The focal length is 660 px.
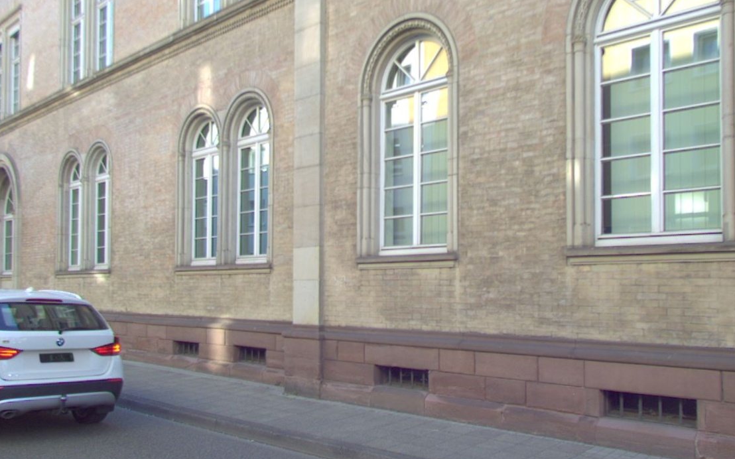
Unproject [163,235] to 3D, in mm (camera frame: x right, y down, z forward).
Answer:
(-3814, 105, 12294)

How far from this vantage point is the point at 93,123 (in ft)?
47.7

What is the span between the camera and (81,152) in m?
14.9

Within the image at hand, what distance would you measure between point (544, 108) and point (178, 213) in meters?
7.46

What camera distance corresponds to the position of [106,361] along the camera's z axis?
644cm

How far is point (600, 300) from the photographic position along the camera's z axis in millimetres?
6248

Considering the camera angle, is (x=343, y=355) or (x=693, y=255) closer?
(x=693, y=255)

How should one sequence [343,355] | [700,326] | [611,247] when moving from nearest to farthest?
[700,326], [611,247], [343,355]

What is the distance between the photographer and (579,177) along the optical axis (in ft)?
21.3

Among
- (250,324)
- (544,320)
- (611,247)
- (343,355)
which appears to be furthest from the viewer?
(250,324)

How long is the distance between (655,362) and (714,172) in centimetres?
190

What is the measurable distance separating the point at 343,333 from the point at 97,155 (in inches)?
351

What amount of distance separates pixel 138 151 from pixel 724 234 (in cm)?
1066

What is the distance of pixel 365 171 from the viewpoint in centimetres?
844

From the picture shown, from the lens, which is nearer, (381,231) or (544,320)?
(544,320)

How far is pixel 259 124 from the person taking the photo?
36.0 feet

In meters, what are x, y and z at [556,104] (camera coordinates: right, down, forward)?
(1.88, -1.20, 6.70)

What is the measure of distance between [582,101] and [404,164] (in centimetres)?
289

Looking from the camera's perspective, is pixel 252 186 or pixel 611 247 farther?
pixel 252 186

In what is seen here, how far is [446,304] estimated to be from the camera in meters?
7.44

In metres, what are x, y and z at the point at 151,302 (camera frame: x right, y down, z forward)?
(-4.11, 1.34, 12.46)

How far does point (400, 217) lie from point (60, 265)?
10.6 m

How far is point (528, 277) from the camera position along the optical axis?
6.77m
